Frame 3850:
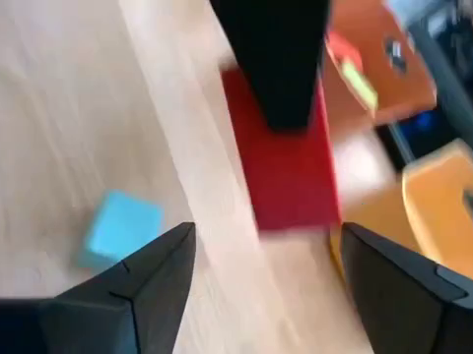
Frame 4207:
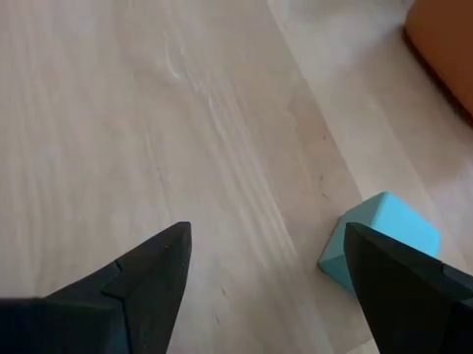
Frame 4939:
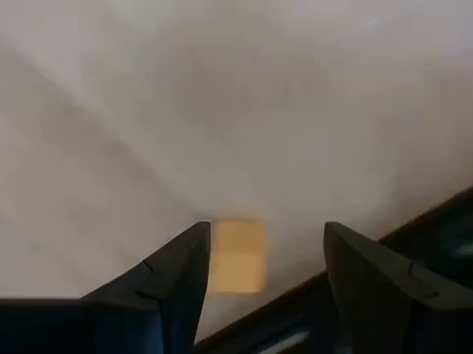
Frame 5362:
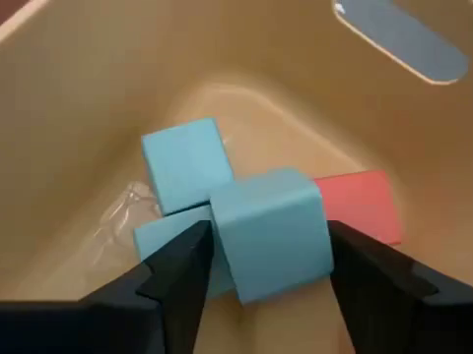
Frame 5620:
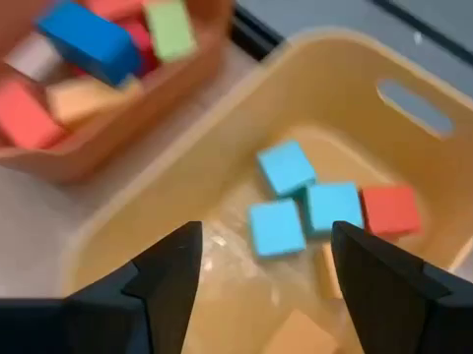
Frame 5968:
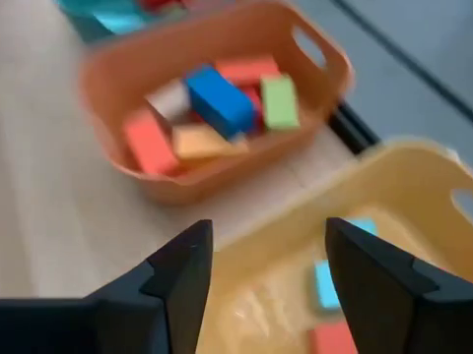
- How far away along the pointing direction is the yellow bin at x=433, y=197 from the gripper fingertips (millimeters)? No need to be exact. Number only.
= 114
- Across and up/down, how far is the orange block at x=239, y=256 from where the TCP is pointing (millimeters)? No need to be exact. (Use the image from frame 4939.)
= 9 to the left, then 45 down
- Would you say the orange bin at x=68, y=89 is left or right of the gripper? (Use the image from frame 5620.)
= left
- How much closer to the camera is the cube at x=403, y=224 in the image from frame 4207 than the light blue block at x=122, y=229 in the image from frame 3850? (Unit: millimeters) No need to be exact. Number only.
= 24
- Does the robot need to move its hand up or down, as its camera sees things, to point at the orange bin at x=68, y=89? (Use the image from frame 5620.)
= up
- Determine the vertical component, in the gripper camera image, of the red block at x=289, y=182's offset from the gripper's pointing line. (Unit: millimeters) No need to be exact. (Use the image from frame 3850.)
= 18 up
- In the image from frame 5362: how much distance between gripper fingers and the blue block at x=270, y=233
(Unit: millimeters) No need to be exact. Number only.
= 20
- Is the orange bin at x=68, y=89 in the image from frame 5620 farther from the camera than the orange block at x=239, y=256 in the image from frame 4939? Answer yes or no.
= yes
